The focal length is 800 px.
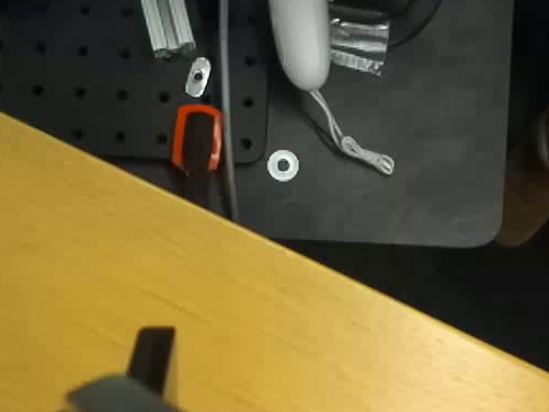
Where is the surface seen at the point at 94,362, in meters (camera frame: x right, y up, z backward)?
(-0.088, -0.077, -0.387)

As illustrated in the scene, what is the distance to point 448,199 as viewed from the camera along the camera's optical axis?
0.502m

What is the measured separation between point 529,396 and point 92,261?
0.721ft

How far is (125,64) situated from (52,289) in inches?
6.64

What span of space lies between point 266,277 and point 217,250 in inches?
1.07

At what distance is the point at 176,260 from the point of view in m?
0.386

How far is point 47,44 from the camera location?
1.625 feet

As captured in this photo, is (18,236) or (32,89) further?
(32,89)

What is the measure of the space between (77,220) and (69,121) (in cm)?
11.4

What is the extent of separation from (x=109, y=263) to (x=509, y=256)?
102.1 centimetres

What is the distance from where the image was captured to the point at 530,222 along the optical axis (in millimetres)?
1261

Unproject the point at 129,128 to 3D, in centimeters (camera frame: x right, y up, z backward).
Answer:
(-8.7, 4.6, -48.3)

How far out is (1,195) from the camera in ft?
1.269

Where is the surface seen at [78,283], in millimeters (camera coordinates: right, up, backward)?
(-96, -38, -386)

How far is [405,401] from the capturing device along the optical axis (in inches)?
15.10

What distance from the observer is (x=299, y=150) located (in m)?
0.501

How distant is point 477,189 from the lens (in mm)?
503

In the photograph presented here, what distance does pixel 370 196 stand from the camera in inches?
19.73

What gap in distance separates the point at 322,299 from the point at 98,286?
109mm
